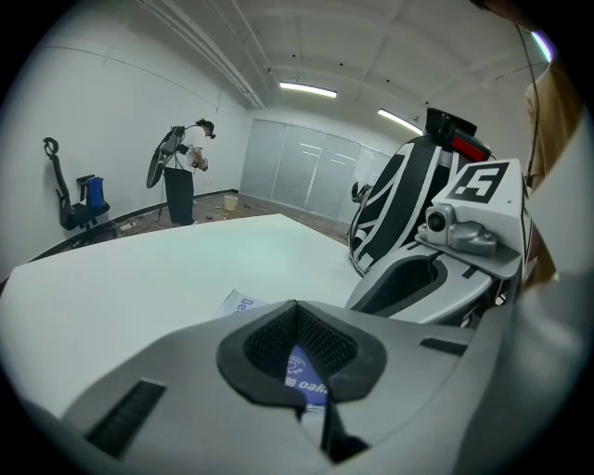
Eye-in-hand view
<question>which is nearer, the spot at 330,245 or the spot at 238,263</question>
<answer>The spot at 238,263</answer>
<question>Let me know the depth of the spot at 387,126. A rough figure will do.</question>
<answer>3.0 metres</answer>
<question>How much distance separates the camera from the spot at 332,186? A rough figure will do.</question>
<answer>3.8 metres</answer>
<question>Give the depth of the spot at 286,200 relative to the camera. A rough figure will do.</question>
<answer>4.1 metres</answer>
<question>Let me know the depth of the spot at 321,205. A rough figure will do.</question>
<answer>4.0 metres</answer>
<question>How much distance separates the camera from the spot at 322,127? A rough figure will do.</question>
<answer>3.3 metres</answer>
